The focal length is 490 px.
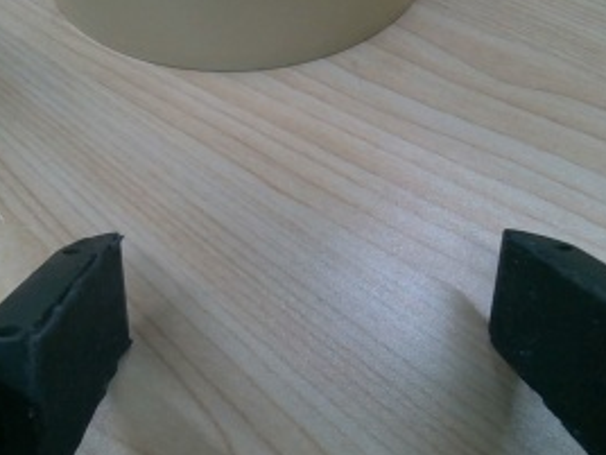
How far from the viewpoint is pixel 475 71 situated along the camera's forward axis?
144 mm

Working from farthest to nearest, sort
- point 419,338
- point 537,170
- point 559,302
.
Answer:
point 537,170 > point 419,338 > point 559,302

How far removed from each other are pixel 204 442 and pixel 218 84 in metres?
0.092

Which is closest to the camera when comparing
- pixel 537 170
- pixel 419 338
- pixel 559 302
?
pixel 559 302

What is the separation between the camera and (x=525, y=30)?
15.4cm

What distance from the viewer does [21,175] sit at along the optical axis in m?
0.118

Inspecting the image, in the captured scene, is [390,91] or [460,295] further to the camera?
[390,91]

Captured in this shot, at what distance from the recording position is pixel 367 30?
0.144 meters

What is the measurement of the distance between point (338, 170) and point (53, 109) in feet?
0.258

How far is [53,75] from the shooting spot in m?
0.134

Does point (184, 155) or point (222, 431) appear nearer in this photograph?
point (222, 431)

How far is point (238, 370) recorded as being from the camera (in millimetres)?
99

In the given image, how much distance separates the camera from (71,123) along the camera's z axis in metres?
0.126

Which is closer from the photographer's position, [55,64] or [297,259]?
[297,259]

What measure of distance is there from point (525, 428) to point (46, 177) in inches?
4.73

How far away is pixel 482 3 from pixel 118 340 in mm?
147

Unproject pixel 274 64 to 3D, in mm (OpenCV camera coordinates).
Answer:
(-8, -46, 138)

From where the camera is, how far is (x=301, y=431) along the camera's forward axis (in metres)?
0.094

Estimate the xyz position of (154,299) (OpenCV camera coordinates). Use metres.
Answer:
(-0.032, 0.016, 0.105)

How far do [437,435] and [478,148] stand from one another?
72 millimetres

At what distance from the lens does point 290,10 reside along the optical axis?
124 mm

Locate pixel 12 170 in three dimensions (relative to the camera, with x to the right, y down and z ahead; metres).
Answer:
(-0.073, -0.014, 0.118)
